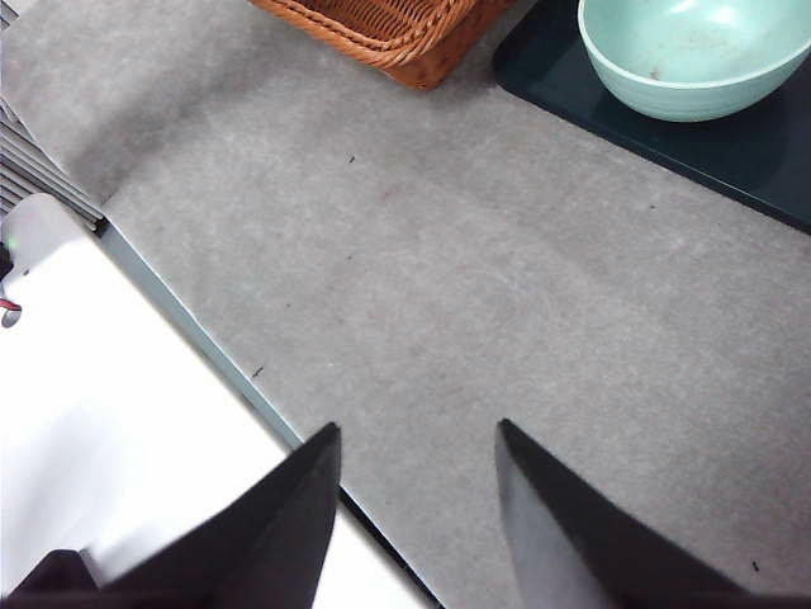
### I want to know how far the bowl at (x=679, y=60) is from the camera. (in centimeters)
34.1 cm

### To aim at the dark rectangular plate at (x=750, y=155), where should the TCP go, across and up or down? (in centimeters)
right: 17.8 cm / up: 3.5 cm

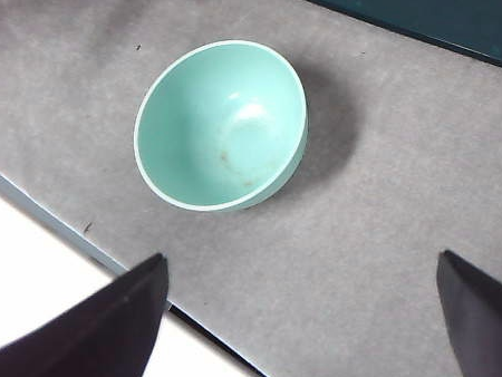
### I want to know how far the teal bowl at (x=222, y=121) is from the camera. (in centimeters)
38.4 cm

